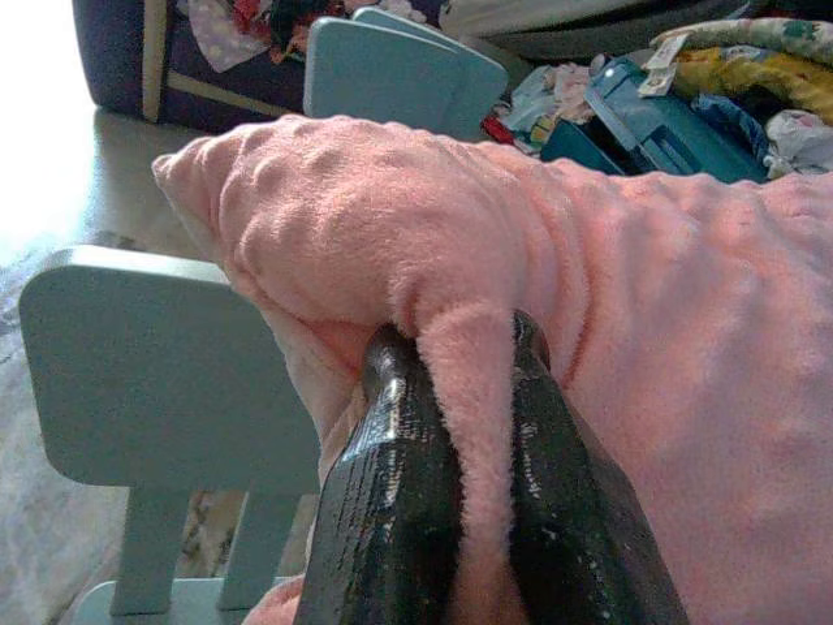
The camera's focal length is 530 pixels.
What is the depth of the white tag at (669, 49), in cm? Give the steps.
True span ≈ 7.5 cm
Edge pixels: (654, 68), (682, 34)
Apparent span = √((682 − 654)² + (68 − 34)²) = 44 px
Depth = focal length × true span / apparent span = 530 × 7.5 / 44 = 90.3 cm
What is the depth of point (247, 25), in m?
1.34
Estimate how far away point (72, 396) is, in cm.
32.2
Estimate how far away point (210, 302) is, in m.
0.31
